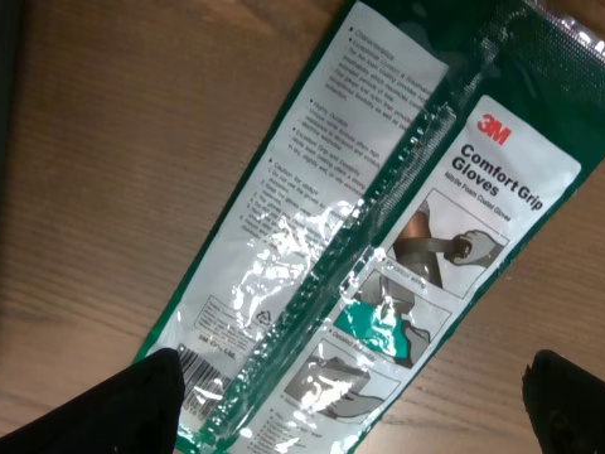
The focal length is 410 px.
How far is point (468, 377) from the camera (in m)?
0.234
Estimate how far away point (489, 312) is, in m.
0.222
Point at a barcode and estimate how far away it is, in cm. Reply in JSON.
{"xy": [206, 382], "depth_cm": 24.1}
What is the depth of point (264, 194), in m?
0.207
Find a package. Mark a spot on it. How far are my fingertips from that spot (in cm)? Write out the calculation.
Where the fingertips would meet: pixel (346, 372), depth ≈ 9.5 cm
Package: pixel (464, 102), depth ≈ 18.9 cm
Ahead = object depth - fingertip depth = 18.9 - 9.5 = 9.4 cm
Right of the fingertips ≈ 5.4 cm
Down from the fingertips ≈ -9.2 cm
Total distance = √(ahead² + right² + down²) = √(9.4² + 5.4² + (-9.2)²) = 14.2 cm
